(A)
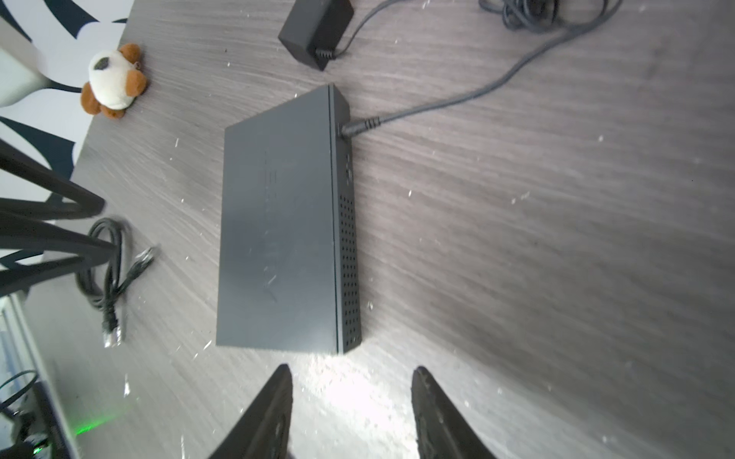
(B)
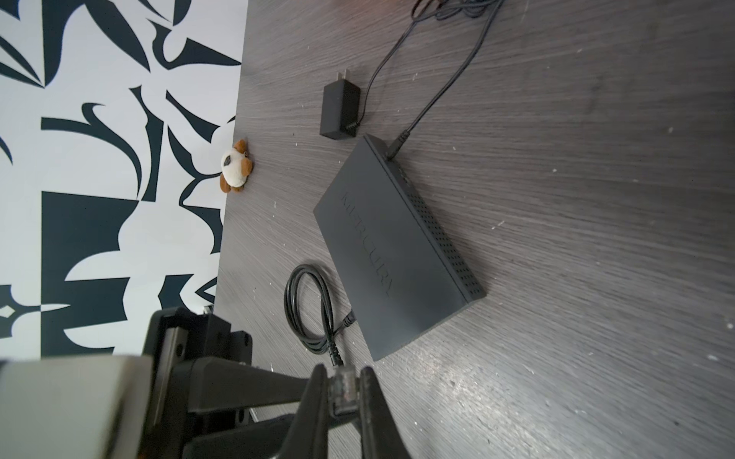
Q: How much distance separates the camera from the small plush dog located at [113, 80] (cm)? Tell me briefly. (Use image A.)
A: It's about 32.0 centimetres away.
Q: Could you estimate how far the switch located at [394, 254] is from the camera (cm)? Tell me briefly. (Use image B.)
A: About 20.6 centimetres from the camera.
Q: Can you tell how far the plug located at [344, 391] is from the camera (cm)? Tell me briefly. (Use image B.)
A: 8.6 centimetres.
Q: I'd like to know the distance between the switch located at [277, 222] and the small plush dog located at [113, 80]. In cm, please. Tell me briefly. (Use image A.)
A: About 33.4 centimetres.
